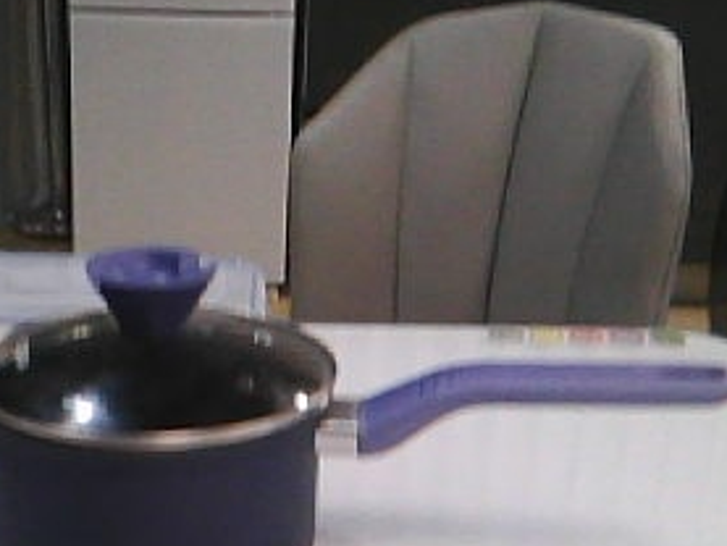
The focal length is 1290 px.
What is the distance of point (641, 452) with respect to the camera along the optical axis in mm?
767

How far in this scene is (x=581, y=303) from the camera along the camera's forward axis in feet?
5.197

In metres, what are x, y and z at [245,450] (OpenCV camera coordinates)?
(-0.048, 0.073, 0.531)

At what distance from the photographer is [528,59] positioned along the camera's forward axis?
5.483 ft

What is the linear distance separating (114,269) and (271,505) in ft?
0.419

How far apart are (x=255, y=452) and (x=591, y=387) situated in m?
0.148

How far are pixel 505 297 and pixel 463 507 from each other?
3.288 ft

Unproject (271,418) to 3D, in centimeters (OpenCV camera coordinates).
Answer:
(-3.8, 6.1, 54.3)

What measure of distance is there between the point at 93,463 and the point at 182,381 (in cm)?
6.2

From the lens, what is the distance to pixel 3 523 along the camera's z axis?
548 millimetres

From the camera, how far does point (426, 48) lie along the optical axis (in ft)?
5.489

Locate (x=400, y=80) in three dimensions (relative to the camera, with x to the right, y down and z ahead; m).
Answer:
(0.044, -0.242, 1.669)

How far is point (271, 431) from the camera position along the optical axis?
1.764 feet

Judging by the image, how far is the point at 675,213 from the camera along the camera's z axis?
1.487 meters

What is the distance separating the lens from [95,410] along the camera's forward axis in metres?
0.533

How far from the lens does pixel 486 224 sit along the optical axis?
1.683 metres

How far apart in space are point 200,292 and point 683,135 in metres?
1.044

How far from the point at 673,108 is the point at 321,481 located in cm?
95.1
